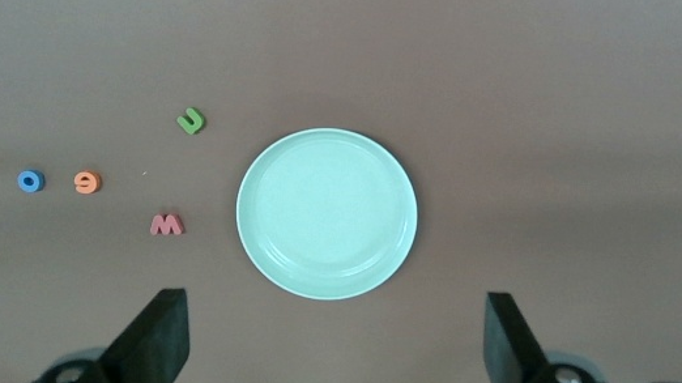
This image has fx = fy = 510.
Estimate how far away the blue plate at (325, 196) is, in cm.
56.1
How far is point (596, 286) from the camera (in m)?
0.589
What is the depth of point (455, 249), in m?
0.584
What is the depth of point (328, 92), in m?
0.556
